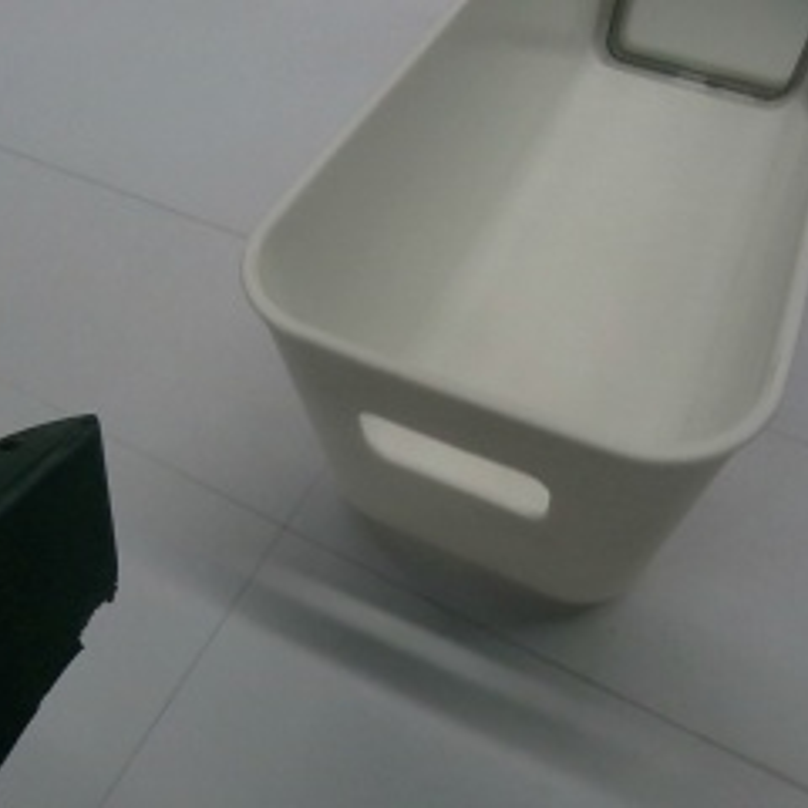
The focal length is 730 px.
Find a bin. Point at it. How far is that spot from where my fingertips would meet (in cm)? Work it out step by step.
Where the fingertips would meet: at (460, 445), depth ~ 11.2 cm
Bin: at (567, 287), depth ~ 25.2 cm
Forward = object depth - fingertip depth = 25.2 - 11.2 = 14.0 cm
Right of the fingertips ~ 4.8 cm
Down from the fingertips ~ -4.6 cm
Distance = sqrt(forward**2 + right**2 + down**2) = sqrt(14.0**2 + 4.8**2 + (-4.6)**2) = 15.5 cm
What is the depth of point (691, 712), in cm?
18.0
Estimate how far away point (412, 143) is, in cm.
18.4
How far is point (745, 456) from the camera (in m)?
0.217
